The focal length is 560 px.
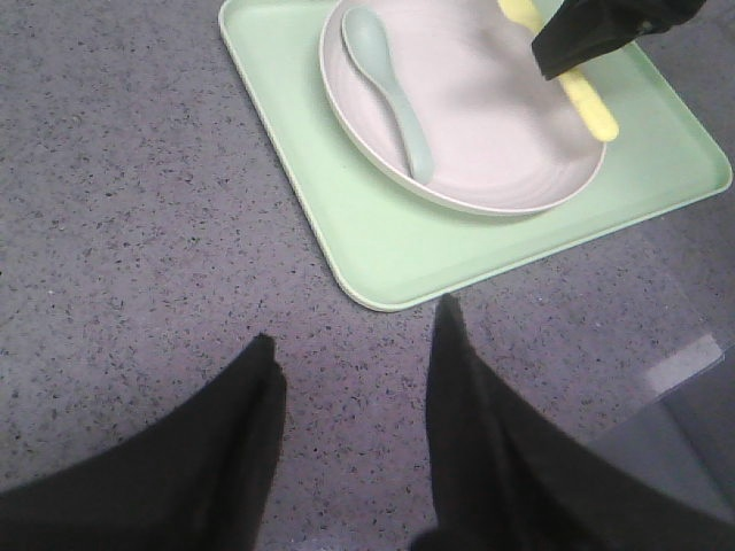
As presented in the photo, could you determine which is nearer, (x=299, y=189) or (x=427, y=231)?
(x=299, y=189)

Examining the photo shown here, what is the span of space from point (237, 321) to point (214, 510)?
0.796 ft

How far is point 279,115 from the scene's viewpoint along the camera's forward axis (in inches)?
15.20

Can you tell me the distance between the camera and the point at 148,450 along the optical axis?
76 millimetres

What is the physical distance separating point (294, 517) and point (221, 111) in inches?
9.93

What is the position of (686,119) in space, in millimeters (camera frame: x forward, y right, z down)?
(507, 284, -116)

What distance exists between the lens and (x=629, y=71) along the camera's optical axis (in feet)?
1.727

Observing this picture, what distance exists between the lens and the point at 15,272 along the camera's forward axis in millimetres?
292

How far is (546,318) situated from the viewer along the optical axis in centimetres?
37.2

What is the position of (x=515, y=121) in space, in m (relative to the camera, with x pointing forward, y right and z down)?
(0.448, 0.116, -0.102)

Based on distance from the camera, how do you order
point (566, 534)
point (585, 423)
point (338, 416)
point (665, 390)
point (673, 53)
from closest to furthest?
point (566, 534), point (338, 416), point (585, 423), point (665, 390), point (673, 53)

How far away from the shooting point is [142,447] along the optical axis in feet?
0.251

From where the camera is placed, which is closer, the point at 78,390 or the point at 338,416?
the point at 78,390

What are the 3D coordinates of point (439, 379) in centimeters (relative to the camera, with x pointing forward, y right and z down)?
(12.1, 1.5, 2.8)

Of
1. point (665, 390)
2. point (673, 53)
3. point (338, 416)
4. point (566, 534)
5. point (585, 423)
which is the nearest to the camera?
point (566, 534)

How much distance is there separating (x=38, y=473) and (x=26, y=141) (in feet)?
0.611

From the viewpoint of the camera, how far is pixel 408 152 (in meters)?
0.384

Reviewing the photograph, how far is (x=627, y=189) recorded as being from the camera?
0.449 metres

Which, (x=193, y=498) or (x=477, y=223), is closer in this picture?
(x=193, y=498)

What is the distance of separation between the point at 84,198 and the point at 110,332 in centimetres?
8.3

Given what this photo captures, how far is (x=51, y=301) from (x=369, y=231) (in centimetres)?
18.2

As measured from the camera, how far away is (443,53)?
0.461m

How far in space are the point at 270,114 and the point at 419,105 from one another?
115 millimetres
